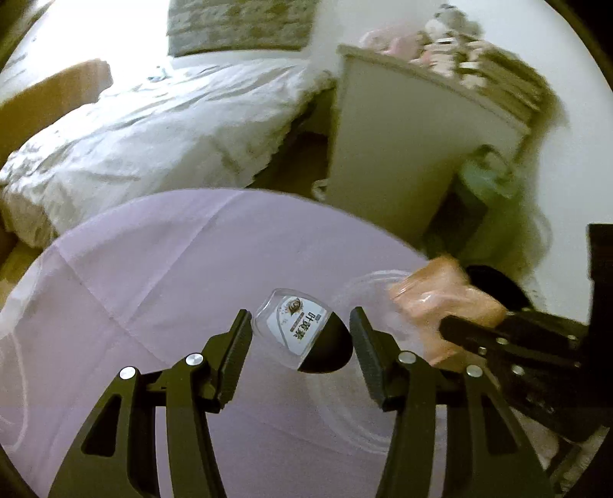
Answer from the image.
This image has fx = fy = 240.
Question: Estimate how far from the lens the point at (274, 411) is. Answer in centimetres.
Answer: 12.4 centimetres

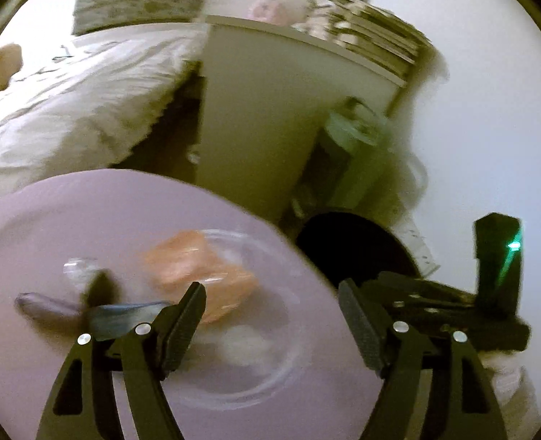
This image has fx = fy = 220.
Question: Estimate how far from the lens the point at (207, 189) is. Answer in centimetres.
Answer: 79.3 centimetres

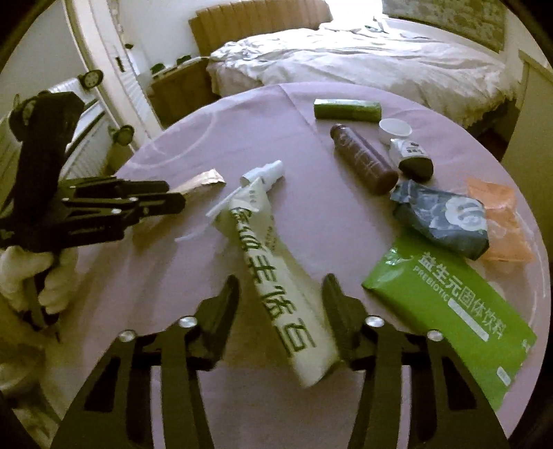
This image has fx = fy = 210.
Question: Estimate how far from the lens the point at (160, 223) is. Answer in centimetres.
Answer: 18.0 centimetres

